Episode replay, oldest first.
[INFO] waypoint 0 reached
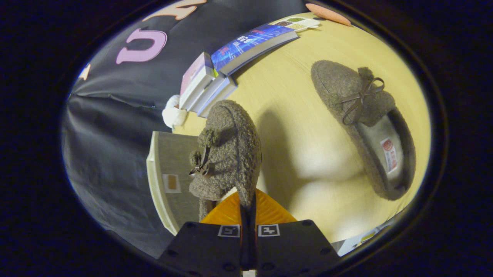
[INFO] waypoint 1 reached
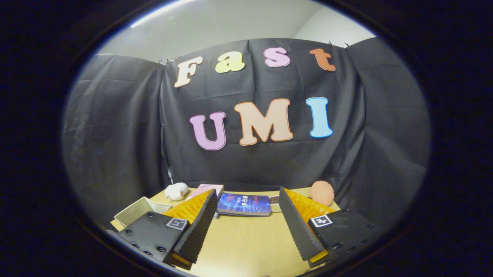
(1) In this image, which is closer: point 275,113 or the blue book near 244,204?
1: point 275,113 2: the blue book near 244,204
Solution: 2
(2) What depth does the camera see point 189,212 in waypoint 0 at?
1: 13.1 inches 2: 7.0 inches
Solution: 2
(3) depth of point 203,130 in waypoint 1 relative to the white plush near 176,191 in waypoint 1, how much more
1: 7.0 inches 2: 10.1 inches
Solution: 2
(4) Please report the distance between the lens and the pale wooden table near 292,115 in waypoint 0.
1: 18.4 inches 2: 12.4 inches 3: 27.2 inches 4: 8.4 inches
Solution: 4
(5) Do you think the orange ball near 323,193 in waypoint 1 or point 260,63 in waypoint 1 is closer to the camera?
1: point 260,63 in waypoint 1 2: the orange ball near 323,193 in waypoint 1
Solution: 2
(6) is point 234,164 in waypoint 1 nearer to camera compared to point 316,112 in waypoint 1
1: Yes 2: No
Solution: 2
